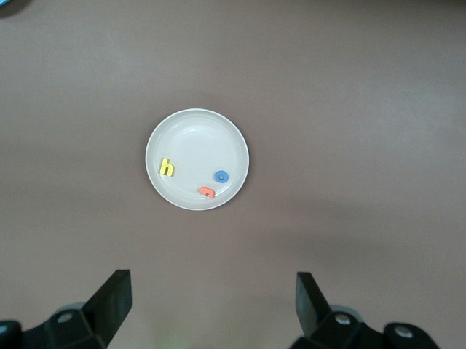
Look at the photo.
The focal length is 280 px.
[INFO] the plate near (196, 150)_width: 19.9 centimeters
